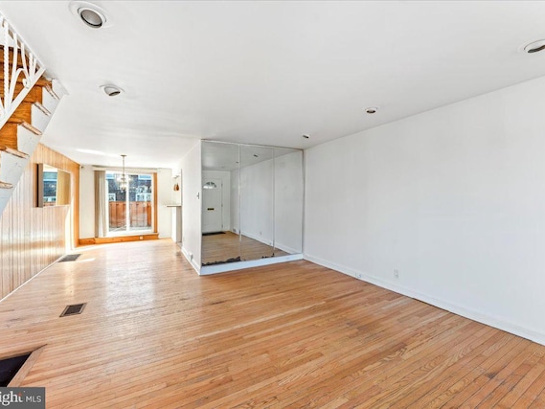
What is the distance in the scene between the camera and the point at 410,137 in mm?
3324

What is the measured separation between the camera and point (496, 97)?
2.51 meters

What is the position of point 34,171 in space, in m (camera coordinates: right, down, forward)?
(-4.35, -0.60, 4.70)

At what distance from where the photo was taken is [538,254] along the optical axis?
223 centimetres

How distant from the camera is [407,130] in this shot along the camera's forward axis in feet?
11.0

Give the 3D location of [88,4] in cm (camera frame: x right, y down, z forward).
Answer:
(-104, -114, 144)

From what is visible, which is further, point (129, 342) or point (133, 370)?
point (129, 342)

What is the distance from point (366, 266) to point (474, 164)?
2154mm

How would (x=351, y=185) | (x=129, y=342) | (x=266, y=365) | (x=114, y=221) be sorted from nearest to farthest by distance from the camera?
(x=266, y=365)
(x=129, y=342)
(x=351, y=185)
(x=114, y=221)

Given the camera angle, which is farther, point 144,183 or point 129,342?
point 144,183

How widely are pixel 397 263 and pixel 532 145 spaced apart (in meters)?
2.05

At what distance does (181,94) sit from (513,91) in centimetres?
350

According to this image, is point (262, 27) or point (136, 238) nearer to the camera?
point (262, 27)

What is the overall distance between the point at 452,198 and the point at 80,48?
12.9 ft

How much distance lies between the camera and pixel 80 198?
786 centimetres

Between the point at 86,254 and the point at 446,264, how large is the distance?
7.79m

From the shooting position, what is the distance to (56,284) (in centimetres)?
422

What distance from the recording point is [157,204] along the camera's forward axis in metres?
8.75

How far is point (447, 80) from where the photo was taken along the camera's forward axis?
232cm

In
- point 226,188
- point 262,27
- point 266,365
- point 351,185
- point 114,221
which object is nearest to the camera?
point 262,27

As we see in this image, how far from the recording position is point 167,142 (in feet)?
15.8

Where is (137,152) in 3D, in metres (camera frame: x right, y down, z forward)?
(-3.17, -1.22, 5.92)

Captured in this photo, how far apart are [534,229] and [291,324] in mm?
2675
